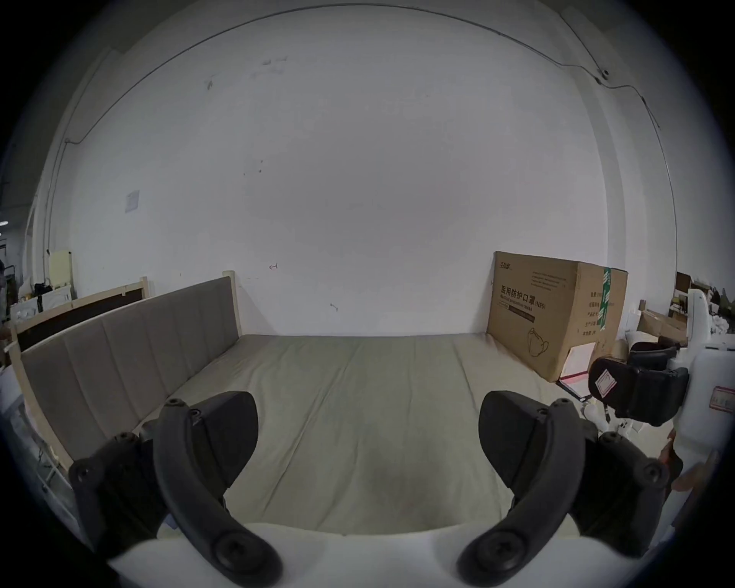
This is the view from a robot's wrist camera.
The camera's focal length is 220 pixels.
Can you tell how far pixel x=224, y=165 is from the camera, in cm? around 96.1 cm
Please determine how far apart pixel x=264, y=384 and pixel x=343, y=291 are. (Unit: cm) around 61.7 cm
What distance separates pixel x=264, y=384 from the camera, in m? around 0.709 m
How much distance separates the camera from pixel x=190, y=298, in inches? around 28.5 in
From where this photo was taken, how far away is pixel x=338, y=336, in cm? around 118.8 cm
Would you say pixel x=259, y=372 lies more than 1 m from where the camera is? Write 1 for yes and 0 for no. 0
